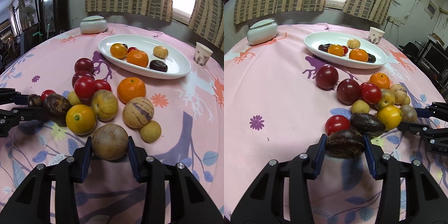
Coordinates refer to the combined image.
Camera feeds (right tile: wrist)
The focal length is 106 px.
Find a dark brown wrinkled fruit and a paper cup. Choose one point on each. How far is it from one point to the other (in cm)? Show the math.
Dark brown wrinkled fruit: at (345, 146), depth ~ 9.8 cm
Paper cup: at (376, 35), depth ~ 37.1 cm
Difference across the image ~ 39.0 cm
Depth difference = 37.1 - 9.8 = 27.3 cm
Total distance = sqrt(difference across the image**2 + depth difference**2) = sqrt(39.0**2 + 27.3**2) = 47.6 cm
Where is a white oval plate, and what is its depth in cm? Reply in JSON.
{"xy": [317, 39], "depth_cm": 28.4}
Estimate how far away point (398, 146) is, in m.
0.149
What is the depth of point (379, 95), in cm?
14.9
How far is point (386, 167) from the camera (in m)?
0.067
